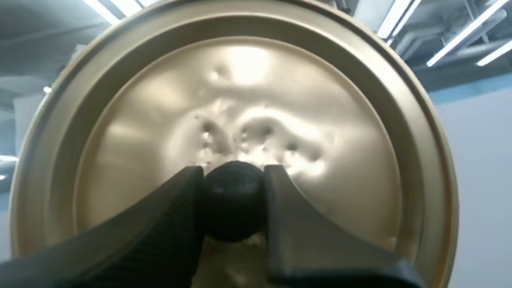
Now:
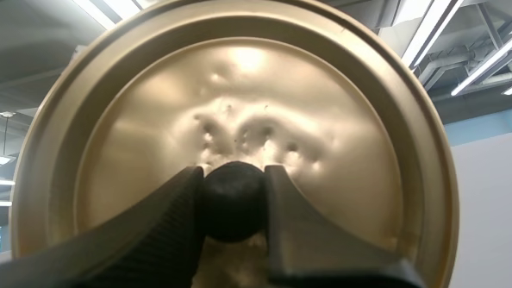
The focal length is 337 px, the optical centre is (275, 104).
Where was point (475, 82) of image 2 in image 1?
[450, 53]
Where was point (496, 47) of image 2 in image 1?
[472, 18]
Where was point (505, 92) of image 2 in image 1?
[478, 63]
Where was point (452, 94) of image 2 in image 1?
[427, 65]
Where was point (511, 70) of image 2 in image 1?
[485, 41]
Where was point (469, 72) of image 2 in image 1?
[445, 43]
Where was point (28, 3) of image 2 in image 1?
out of view
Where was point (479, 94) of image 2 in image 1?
[453, 65]
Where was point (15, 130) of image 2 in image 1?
out of view
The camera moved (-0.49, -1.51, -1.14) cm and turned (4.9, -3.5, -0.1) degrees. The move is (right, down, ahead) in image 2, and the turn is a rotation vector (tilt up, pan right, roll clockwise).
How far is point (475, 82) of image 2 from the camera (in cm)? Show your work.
Match in image 1: (450, 53)
Lens distortion: small
Corrected for the turn = (450, 53) rotated by (-4.9, 3.5, 0.1) degrees = (475, 81)
Disparity in y = 81 - 82 = -1 px, too small to triangulate
Depth by eye ≈ 428.9 cm
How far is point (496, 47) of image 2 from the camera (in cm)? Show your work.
Match in image 1: (472, 18)
Lens distortion: small
Corrected for the turn = (472, 18) rotated by (-4.9, 3.5, 0.1) degrees = (497, 46)
Disparity in x = 497 - 496 = 1 px, too small to triangulate
Depth by eye ≈ 330.3 cm
